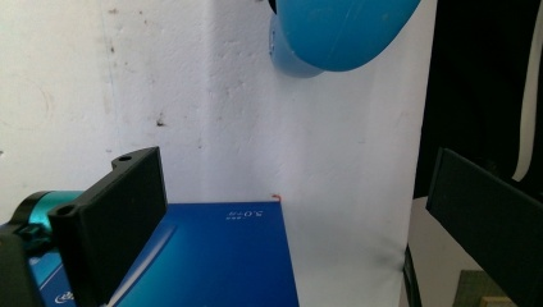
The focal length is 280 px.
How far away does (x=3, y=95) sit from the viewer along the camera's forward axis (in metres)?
0.25

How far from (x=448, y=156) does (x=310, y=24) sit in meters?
0.07

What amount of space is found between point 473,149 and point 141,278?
38.0cm

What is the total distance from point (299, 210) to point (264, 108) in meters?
0.11

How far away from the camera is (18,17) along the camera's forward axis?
23.6 centimetres

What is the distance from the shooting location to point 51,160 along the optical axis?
26.7 cm

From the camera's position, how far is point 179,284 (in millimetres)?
166

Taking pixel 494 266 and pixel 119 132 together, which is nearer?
pixel 494 266

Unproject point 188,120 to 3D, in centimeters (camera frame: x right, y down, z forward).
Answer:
(-7.9, -3.1, 26.4)

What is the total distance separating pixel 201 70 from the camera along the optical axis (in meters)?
0.25

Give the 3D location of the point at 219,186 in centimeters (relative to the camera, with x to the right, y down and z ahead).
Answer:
(-5.2, 3.3, 28.0)

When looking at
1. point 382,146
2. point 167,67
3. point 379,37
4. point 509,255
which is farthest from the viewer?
point 382,146

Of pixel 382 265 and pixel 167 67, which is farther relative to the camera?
pixel 382 265

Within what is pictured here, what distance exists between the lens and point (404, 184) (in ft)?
0.95

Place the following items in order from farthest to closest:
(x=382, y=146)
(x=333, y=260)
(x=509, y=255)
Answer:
(x=333, y=260) → (x=382, y=146) → (x=509, y=255)

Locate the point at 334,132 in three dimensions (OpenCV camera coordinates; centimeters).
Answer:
(6.2, -2.1, 27.3)

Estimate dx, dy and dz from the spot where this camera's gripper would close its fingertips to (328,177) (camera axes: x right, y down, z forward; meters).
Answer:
(0.048, 0.017, 0.171)

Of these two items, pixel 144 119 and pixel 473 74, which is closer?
pixel 144 119

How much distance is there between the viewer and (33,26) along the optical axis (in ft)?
0.78

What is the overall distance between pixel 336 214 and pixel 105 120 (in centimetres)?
24.6

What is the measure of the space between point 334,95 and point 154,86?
16.9cm

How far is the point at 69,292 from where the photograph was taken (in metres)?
0.16

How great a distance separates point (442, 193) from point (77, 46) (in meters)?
0.29

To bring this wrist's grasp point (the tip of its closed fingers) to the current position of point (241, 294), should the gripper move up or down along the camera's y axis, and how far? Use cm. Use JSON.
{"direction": "down", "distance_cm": 7.4}

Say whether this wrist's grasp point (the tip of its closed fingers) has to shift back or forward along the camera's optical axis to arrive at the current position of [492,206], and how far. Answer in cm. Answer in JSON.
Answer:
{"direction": "back", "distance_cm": 3.8}

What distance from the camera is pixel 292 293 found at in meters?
0.16

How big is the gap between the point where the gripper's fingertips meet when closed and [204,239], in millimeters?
133
